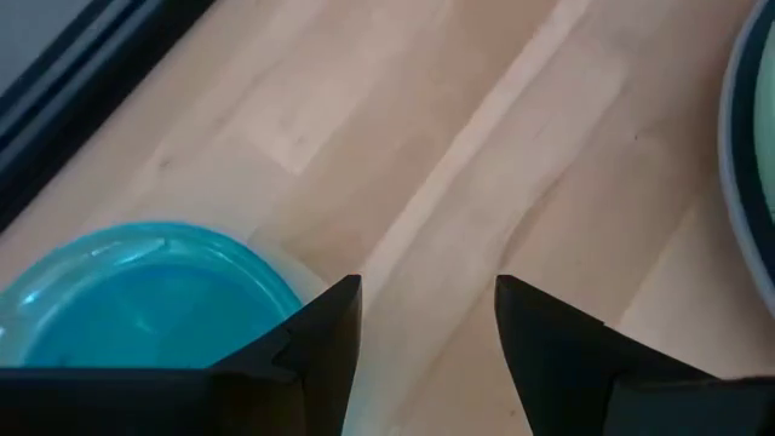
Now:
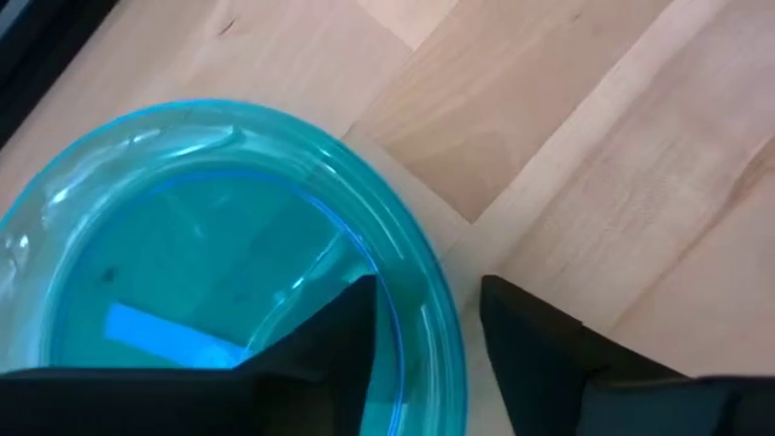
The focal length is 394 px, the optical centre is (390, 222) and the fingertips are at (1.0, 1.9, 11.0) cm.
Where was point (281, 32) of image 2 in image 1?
[204, 167]
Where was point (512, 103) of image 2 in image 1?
[363, 209]
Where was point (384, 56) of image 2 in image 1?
[276, 181]
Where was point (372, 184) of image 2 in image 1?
[266, 272]
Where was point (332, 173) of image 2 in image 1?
[238, 267]
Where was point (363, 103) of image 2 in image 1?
[263, 214]
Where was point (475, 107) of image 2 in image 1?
[339, 214]
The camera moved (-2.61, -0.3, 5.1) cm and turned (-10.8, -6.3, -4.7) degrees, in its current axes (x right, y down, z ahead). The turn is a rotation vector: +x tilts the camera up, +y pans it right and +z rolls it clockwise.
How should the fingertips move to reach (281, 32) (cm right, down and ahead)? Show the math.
In image 1: (204, 167)
Lens distortion: small
Corrected for the turn = (204, 167) rotated by (10.8, 6.3, 4.7) degrees = (255, 79)
Shift in y = 79 - 32 = 47 px
Pixels from centre = 79 - 222 = -143 px
Depth = (focal length × move down - pixels from centre × move ahead) / shift = (394 × (-0.3) - (-143) × 5.1) / 47 = (-118.2 - (-729.3)) / 47 = 611.1 / 47 = 13.0 cm
Right of the camera = (x - centre x) × depth / focal length = (281 - 390) × 13.0 / 394 = -3.6 cm
Down from the camera = (y - centre y) × depth / focal length = (32 - 222) × 13.0 / 394 = -6.3 cm
Offset = (right, down, depth) - fingertips = (-3.6, -6.3, 13.0) - (1.0, 1.9, 11.0) = (-4.6, -8.2, 2.0) cm
Would closing now pinch that exact spot? no
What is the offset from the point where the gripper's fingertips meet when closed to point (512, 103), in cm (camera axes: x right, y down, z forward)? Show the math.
In image 1: (363, 209)
Lens distortion: small
Corrected for the turn = (363, 209) rotated by (10.8, 6.3, 4.7) degrees = (411, 133)
Shift in x = 411 - 512 = -101 px
Pixels from centre = 411 - 390 = 21 px
Depth = (focal length × move right - pixels from centre × move ahead) / shift = (394 × (-2.61) - 21 × 5.1) / (-101) = (-1028.34 - 107.1) / (-101) = -1135.44 / (-101) = 11.2 cm
Right of the camera = (x - centre x) × depth / focal length = (512 - 390) × 11.2 / 394 = 3.5 cm
Down from the camera = (y - centre y) × depth / focal length = (103 - 222) × 11.2 / 394 = -3.4 cm
Offset = (right, down, depth) - fingertips = (3.5, -3.4, 11.2) - (1.0, 1.9, 11.0) = (2.5, -5.3, 0.2) cm
Would closing now pinch that exact spot? no
